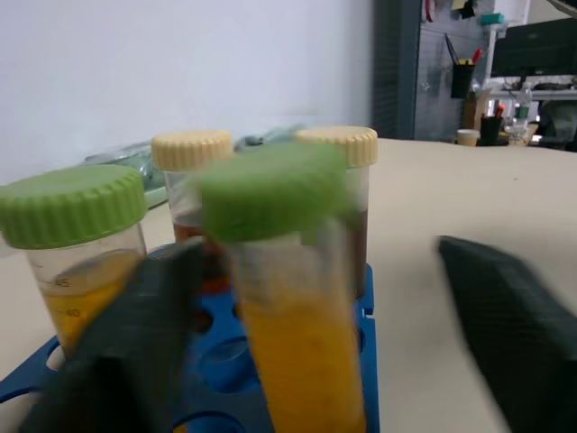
(1) depth from camera for the point at column 176, row 177
Report lengths in inches.
Solution: about 6.0 in
(2) Distance to the point at column 78, row 140 exceeds distance to the point at column 547, row 306 by how much, in inches?
Solution: about 18.9 in
(3) Which is nearer to us in this shot, the point at column 493, row 294 or the point at column 140, row 189?
Solution: the point at column 493, row 294
(4) What is the depth value of the point at column 90, row 183, in inches?
Solution: about 3.6 in
(5) So how far away from us is the point at column 463, row 295 in this picture, in inches?
Solution: about 3.4 in
(6) Give me the direct distance from the point at column 463, row 295 to the point at column 140, row 189. Report lengths in inches.
Solution: about 3.6 in
(7) Let me check the distance from the point at column 493, row 294 to the point at column 547, row 306. Report lengths in inches.
Solution: about 0.4 in
